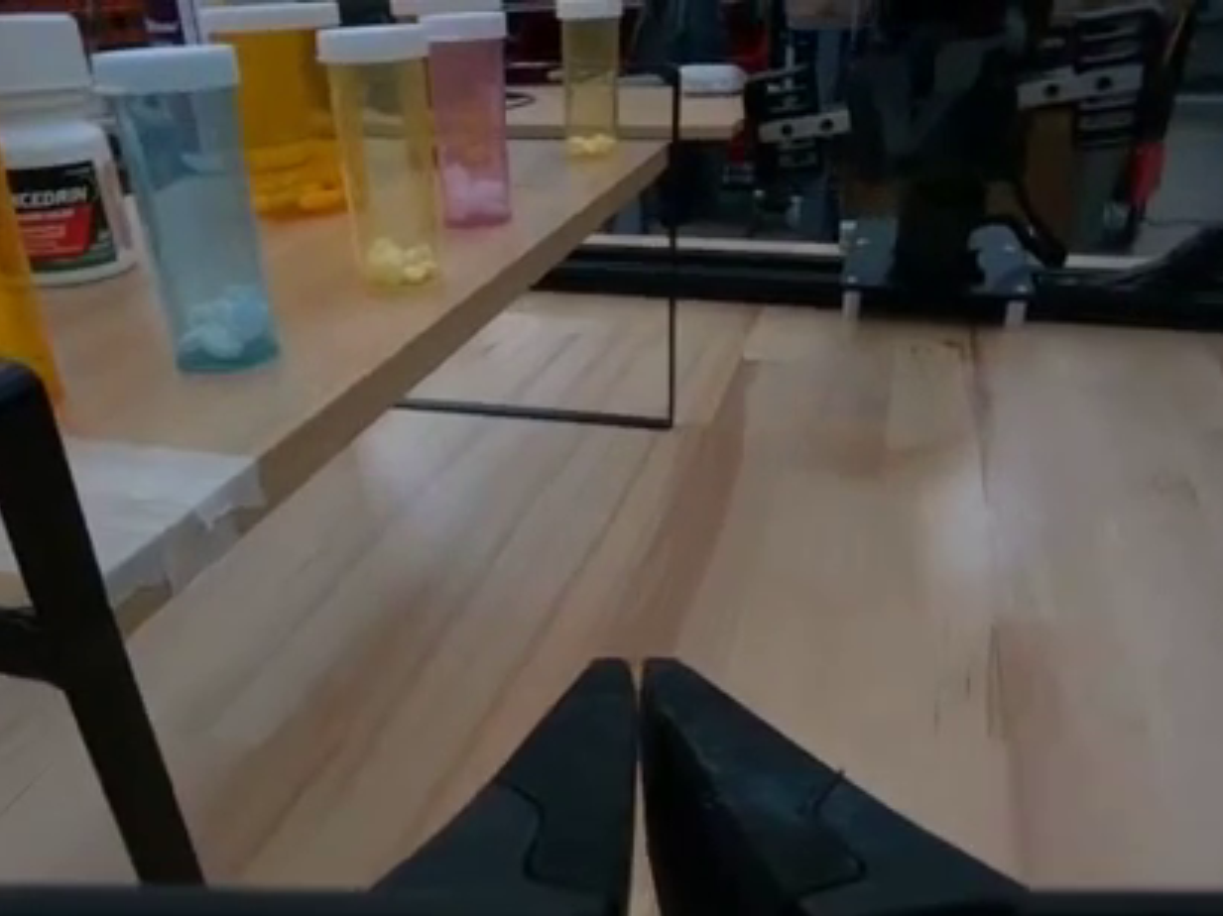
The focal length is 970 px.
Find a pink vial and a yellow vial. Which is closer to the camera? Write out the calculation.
Pink vial: pixel (471, 63), depth ≈ 29.2 cm
Yellow vial: pixel (370, 55), depth ≈ 22.4 cm
Compare the depths: 22.4 < 29.2
Closer to the camera: yellow vial
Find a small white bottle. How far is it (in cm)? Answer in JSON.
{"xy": [61, 168], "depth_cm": 26.0}
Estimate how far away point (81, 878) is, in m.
0.276
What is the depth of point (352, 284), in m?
0.263
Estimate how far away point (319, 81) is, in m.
0.324
